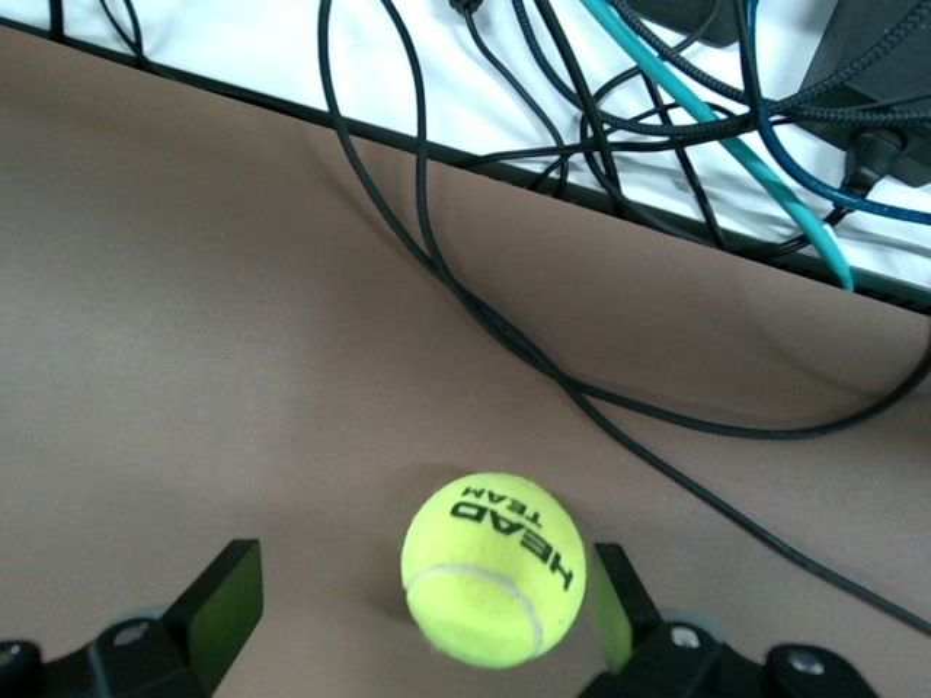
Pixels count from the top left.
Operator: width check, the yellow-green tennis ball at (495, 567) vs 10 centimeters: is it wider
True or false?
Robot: False.
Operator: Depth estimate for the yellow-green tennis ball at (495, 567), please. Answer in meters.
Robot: 0.180
